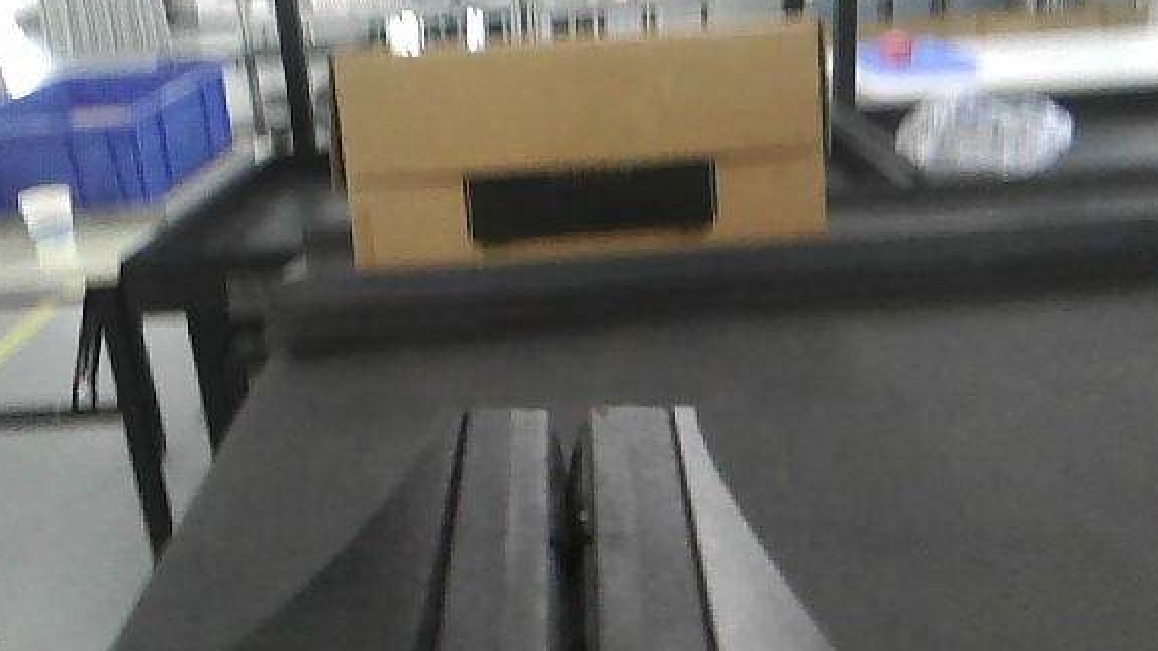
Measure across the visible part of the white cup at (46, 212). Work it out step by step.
Physical size ~ 10.1 cm
Opposite edges: (43, 187), (52, 259)
Size in the image = sqrt((52 - 43)**2 + (259 - 187)**2) = 73 px
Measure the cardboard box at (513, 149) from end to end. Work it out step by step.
Physical size ~ 44.7 cm
Opposite edges: (345, 161), (823, 128)
Size in the image = sqrt((823 - 345)**2 + (161 - 128)**2) = 479 px
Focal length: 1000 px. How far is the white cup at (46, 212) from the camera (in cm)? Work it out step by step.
Depth = focal length * physical size / size in the image = 1000 * 10.1 / 73 = 138.4 cm
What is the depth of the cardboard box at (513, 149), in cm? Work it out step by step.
Depth = focal length * physical size / size in the image = 1000 * 44.7 / 479 = 93.3 cm
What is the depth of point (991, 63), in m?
2.28
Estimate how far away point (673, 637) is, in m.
0.07
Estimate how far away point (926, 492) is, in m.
0.68
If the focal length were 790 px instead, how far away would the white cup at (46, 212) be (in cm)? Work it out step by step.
Depth = focal length * physical size / size in the image = 790 * 10.1 / 73 = 109.3 cm
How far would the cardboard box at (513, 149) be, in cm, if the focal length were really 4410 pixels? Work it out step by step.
Depth = focal length * physical size / size in the image = 4410 * 44.7 / 479 = 411.5 cm
